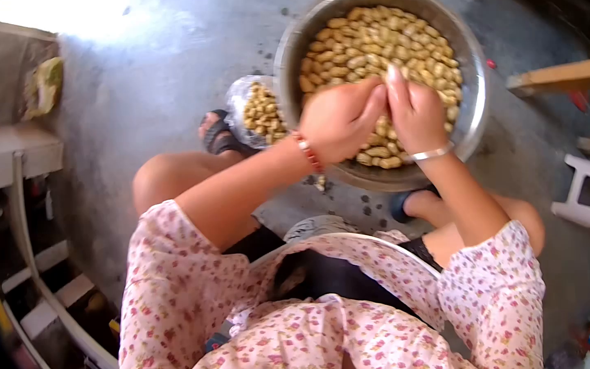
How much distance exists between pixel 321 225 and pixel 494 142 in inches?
26.33

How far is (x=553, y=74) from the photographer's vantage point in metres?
0.385

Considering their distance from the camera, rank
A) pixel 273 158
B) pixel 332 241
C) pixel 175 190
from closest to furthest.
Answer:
pixel 273 158
pixel 175 190
pixel 332 241

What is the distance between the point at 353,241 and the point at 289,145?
202mm

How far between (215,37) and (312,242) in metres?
0.734

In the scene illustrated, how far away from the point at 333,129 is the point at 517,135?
0.837 meters

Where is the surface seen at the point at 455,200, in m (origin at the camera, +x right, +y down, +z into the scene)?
(0.180, 0.021, 0.246)

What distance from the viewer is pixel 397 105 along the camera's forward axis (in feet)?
0.792

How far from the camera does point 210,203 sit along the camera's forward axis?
271 millimetres

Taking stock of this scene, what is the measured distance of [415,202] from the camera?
2.180ft

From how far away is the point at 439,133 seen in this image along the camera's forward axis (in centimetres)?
24.3

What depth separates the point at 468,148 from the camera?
330mm

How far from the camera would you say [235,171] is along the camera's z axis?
0.896ft

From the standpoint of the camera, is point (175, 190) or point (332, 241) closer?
point (175, 190)

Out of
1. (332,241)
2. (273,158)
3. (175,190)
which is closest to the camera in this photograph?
(273,158)

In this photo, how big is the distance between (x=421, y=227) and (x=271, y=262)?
0.564 meters

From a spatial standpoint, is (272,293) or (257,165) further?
(272,293)

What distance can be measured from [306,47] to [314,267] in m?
0.354

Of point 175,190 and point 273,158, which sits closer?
point 273,158

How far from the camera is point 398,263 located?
14.23 inches

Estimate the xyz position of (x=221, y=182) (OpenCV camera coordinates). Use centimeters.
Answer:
(-8.1, -0.1, 26.9)

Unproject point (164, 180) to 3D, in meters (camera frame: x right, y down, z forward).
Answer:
(-0.175, -0.002, 0.304)

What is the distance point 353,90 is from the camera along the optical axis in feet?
0.789
